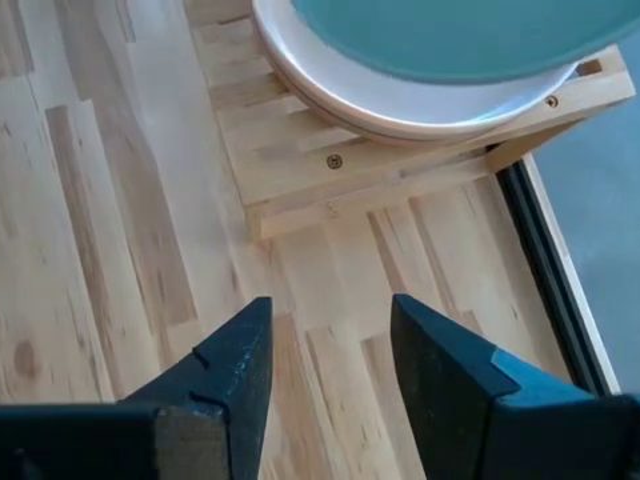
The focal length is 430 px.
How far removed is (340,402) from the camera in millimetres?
393

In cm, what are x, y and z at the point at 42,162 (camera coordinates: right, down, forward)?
(-26.1, -7.3, 38.7)

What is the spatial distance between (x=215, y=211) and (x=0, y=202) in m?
0.20

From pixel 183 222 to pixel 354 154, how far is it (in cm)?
21.1

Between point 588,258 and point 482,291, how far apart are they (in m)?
1.21

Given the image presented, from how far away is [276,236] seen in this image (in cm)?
40.6

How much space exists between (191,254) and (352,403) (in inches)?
7.93

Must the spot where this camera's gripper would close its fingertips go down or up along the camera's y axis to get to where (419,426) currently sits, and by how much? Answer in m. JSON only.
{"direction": "down", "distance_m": 0.019}

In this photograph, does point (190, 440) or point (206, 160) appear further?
point (206, 160)

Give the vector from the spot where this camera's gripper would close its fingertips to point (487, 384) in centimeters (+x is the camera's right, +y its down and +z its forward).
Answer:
(2.1, 0.3, -4.4)

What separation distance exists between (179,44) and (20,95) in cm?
15.9

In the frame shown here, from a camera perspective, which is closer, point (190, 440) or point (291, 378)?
point (190, 440)

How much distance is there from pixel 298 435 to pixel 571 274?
303 millimetres

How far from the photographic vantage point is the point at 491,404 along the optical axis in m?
0.06

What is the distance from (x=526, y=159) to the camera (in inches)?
17.28

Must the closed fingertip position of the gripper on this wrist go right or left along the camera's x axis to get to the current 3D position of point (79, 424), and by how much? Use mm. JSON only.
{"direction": "left", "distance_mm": 23}

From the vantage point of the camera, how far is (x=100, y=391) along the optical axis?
36.5 cm

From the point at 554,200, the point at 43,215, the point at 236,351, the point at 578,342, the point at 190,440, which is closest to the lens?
the point at 190,440

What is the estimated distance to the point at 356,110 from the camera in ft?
0.69

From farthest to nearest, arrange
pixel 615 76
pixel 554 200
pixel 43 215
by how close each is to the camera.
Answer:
pixel 554 200
pixel 43 215
pixel 615 76

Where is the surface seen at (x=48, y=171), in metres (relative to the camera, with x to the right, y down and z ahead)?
(-0.254, -0.064, 0.386)

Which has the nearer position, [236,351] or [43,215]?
[236,351]

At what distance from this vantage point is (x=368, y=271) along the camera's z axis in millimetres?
414

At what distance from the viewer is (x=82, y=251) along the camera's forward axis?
0.38 meters

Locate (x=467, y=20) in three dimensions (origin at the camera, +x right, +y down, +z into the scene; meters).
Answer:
(0.061, -0.092, 0.183)

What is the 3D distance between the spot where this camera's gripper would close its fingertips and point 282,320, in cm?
29.5

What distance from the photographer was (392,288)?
41.5 centimetres
